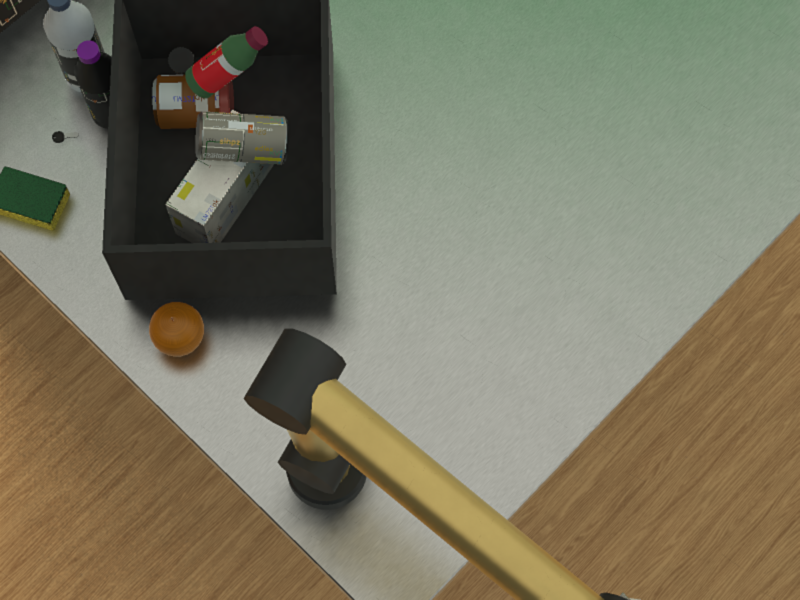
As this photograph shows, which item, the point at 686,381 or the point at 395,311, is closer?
the point at 395,311

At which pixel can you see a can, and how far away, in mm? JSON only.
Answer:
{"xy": [242, 138], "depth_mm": 1972}

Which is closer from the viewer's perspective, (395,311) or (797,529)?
(395,311)

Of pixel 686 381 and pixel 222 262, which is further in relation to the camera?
pixel 686 381

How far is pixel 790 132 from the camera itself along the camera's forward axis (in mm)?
2157

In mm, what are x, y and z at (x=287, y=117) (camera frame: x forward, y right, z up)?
(2163, -167, 271)

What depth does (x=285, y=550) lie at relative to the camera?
8.933 feet

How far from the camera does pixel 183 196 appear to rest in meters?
2.004

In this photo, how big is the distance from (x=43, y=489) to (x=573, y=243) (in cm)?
122.8

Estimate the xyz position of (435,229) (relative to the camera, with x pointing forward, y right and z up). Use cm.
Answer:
(210.0, 5.1, 10.2)

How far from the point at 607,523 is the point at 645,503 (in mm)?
83

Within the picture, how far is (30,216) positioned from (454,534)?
844 millimetres

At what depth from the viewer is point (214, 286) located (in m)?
2.023

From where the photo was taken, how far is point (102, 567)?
271.1 centimetres

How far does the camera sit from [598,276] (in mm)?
2074

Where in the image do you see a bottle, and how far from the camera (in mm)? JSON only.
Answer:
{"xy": [68, 34], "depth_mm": 2040}

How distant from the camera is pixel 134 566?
2712mm

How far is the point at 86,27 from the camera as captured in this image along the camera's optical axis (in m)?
2.051

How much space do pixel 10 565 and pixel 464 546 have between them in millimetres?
1388
